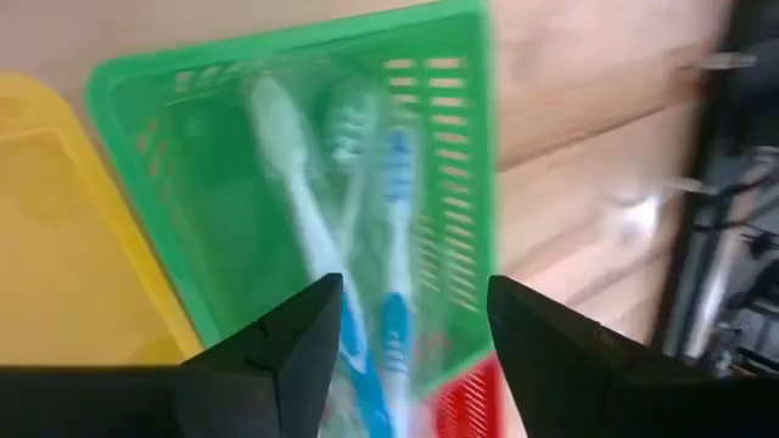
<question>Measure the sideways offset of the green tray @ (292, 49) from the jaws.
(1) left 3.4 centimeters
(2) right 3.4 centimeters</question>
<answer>1</answer>
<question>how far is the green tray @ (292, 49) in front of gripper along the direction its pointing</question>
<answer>1.4 centimeters</answer>
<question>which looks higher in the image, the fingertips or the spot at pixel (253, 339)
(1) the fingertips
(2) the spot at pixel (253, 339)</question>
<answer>1</answer>
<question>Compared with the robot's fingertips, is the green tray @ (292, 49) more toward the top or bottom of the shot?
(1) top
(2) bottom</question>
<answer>1</answer>
